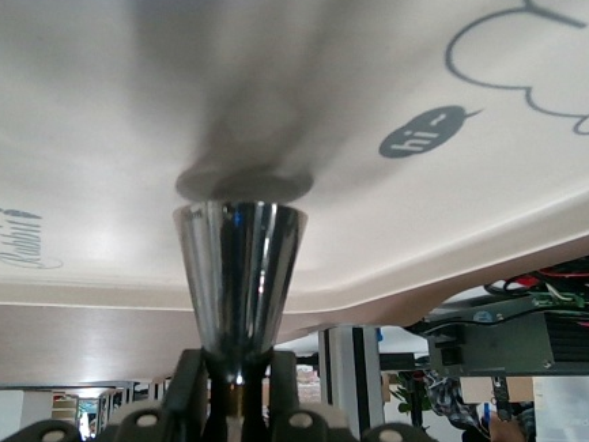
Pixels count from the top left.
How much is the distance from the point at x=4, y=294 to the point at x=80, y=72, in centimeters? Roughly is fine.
20
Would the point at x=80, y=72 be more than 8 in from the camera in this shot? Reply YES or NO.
NO
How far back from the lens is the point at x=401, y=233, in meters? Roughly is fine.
0.21
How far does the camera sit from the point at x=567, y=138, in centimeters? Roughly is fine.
14
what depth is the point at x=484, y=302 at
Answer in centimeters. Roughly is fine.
42
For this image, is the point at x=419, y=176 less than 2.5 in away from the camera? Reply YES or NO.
NO
